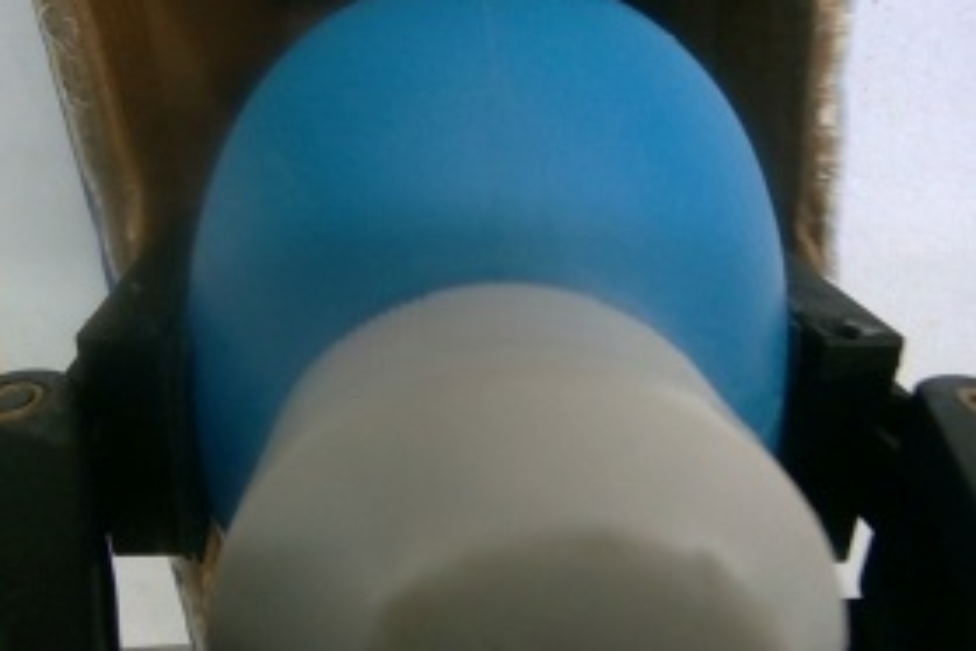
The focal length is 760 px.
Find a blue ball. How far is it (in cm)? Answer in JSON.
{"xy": [488, 134], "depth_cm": 7.4}
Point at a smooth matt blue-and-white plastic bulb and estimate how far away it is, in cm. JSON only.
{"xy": [488, 313], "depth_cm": 6.3}
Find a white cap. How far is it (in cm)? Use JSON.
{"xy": [519, 495], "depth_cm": 4.9}
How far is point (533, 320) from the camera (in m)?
0.06
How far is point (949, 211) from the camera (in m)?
0.26
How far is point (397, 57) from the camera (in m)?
0.08
